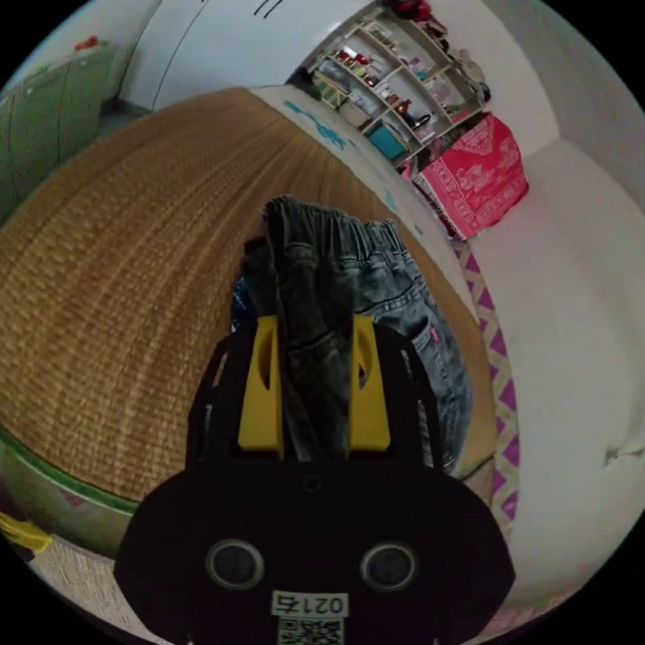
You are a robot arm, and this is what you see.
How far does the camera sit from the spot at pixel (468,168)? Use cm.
154.7 cm
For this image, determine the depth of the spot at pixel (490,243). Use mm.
1863 mm
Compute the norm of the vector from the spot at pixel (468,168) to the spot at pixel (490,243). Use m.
0.834 m
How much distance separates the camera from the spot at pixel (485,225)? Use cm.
188.9 cm
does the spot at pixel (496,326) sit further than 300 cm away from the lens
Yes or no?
no
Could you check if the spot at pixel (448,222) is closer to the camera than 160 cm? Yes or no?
no
